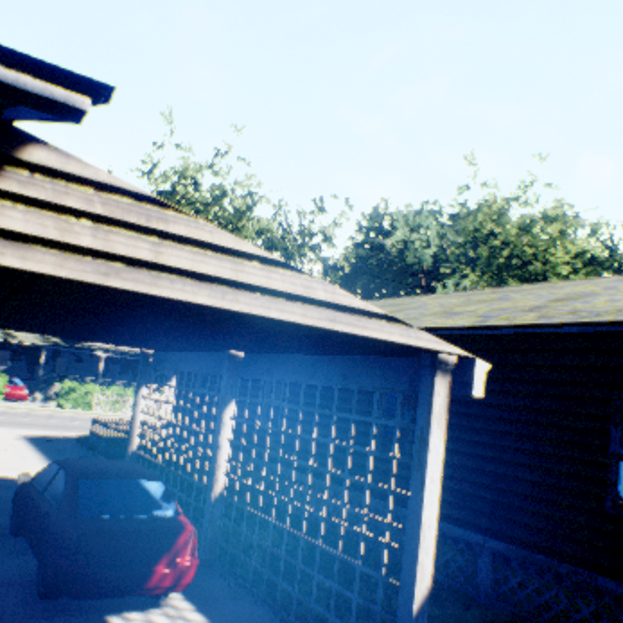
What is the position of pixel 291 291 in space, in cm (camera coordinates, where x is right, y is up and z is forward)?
(-18, 15, 488)

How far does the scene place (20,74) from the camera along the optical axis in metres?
2.63

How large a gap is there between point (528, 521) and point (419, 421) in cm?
447

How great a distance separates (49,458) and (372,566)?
12.0m

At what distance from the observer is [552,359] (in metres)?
9.42

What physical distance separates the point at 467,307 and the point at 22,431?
19442 mm

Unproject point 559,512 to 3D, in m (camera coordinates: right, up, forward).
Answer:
(3.75, -3.08, 8.83)

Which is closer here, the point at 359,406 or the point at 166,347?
the point at 166,347

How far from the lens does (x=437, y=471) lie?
19.5 feet

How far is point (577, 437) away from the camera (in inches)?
348

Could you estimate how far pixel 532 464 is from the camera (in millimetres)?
9344

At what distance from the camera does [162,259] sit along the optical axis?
4245 mm

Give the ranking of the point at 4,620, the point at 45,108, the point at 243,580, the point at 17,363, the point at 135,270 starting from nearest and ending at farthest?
1. the point at 45,108
2. the point at 135,270
3. the point at 4,620
4. the point at 243,580
5. the point at 17,363

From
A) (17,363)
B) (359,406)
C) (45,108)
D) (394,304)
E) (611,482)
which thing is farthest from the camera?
(17,363)

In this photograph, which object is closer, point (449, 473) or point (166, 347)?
point (449, 473)

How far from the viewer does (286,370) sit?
9.15 m

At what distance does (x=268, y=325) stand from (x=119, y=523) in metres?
3.87

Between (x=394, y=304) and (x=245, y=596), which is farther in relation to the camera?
(x=394, y=304)

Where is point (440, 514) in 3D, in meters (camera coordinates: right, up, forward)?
(2.38, -3.79, 10.64)

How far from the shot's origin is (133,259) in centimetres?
412

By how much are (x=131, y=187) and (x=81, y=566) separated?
5.06m

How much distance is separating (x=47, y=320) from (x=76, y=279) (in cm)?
464

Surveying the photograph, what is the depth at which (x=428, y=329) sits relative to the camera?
9.98 m
